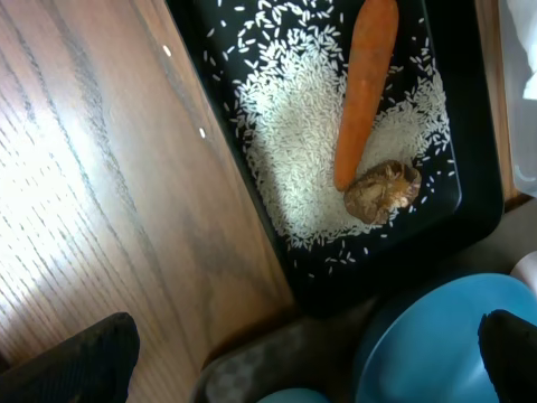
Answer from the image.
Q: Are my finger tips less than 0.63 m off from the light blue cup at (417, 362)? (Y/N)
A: Y
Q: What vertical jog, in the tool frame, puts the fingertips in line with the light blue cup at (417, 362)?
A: down: 0.241 m
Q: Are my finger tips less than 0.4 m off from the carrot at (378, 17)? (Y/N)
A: Y
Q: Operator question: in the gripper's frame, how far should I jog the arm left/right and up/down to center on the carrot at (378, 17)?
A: right: 0.044 m / up: 0.077 m
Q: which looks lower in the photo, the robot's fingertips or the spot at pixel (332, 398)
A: the spot at pixel (332, 398)
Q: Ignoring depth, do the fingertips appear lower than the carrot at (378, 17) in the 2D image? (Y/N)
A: Y
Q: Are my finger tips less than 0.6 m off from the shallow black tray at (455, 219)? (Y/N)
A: Y
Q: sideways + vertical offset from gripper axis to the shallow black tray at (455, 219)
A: right: 0.132 m / down: 0.086 m
